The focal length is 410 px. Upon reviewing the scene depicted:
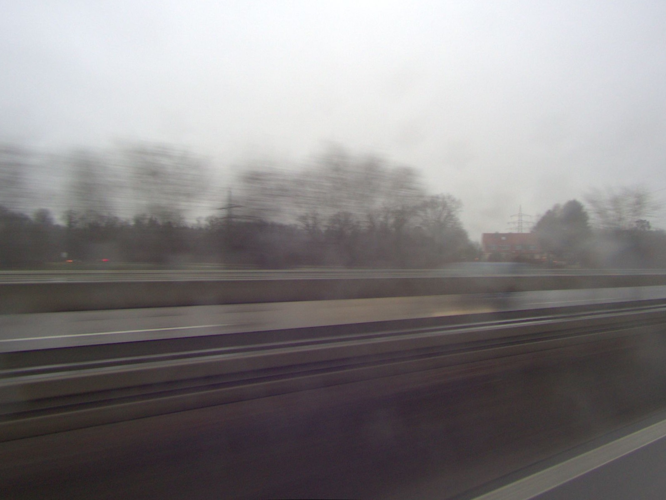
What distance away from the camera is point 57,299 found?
2.39 meters

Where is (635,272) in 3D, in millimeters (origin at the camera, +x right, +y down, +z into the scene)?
(4594, 335, 6447)

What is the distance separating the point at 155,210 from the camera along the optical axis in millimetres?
19132

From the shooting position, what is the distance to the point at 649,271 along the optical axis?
22.1ft

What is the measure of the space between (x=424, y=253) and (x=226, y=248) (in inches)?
532

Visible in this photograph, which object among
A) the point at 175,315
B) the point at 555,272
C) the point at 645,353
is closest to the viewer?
the point at 175,315

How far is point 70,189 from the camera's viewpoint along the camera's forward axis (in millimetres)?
18505

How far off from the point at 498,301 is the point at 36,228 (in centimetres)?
1861

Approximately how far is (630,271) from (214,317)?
21.6 ft

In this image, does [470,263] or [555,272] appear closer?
[555,272]

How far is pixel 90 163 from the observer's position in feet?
60.4

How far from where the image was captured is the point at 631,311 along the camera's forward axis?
19.9 feet

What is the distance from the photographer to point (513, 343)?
14.8 feet

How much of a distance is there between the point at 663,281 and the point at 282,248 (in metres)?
17.2

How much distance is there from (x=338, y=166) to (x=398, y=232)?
5739 millimetres

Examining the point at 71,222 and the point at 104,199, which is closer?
the point at 104,199

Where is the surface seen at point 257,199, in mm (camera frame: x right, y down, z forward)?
(-4135, -2644, 22126)

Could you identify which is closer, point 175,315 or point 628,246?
point 175,315

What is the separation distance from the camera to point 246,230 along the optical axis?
70.3 feet

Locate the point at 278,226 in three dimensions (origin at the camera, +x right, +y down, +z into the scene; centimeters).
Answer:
(-303, -125, 2239)

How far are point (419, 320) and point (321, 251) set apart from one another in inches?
724

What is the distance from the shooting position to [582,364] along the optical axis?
5.52 meters

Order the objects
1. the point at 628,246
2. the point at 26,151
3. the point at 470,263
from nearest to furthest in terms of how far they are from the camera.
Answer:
1. the point at 26,151
2. the point at 470,263
3. the point at 628,246
